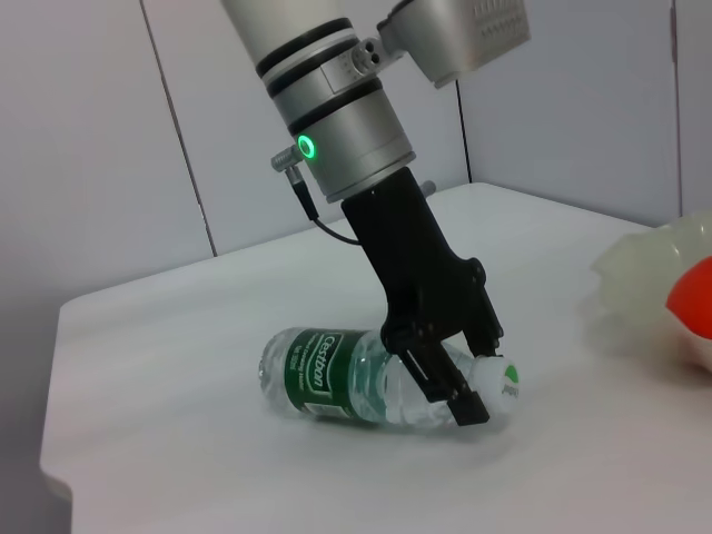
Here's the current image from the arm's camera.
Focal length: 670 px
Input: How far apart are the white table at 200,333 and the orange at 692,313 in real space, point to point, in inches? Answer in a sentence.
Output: From the white table at 200,333 to the orange at 692,313 it is 17.3 inches.
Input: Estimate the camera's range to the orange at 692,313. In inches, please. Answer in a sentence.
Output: From the lens, the orange at 692,313 is about 16.4 inches away.
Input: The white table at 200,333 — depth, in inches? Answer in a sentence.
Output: The depth at the white table at 200,333 is 26.2 inches.
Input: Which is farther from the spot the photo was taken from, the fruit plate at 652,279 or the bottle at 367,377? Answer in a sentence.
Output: Looking at the fruit plate at 652,279 and the bottle at 367,377, the one further back is the fruit plate.
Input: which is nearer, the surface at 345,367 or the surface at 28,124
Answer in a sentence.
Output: Of the surface at 345,367 and the surface at 28,124, the lower depth value goes to the surface at 345,367.
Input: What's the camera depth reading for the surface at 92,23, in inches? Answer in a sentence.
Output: The surface at 92,23 is at a depth of 31.2 inches.
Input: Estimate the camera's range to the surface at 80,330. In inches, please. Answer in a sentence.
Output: Seen from the camera, the surface at 80,330 lies at a depth of 28.8 inches.
